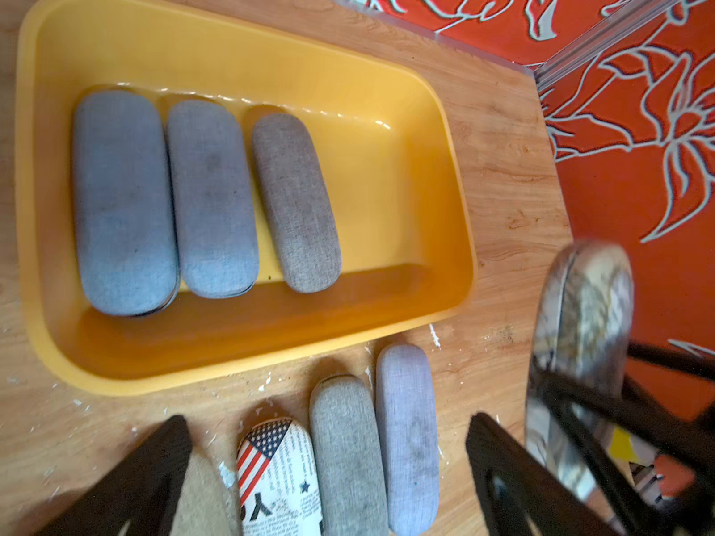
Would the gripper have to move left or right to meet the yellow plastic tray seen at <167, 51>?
Left!

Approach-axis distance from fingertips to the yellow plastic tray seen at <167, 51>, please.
About 22.1 centimetres along the axis.

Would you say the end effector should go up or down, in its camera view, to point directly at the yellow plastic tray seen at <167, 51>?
Needs to go up.

